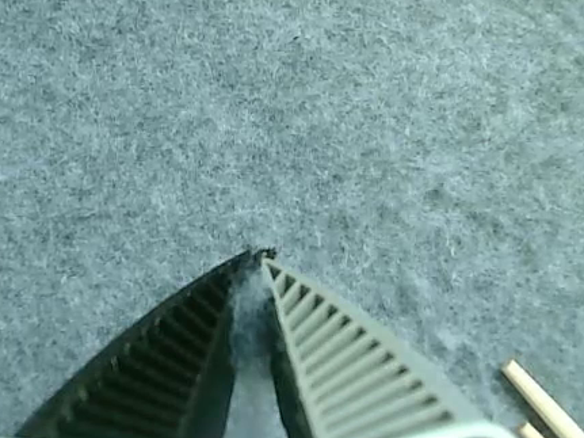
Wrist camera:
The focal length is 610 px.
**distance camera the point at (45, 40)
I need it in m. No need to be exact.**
0.19 m

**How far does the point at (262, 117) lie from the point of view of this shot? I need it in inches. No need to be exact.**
7 in

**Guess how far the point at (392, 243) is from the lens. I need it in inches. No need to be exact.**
7 in

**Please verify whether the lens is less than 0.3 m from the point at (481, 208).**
Yes

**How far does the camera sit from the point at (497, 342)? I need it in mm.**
165 mm

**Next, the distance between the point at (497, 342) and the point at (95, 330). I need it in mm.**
109 mm

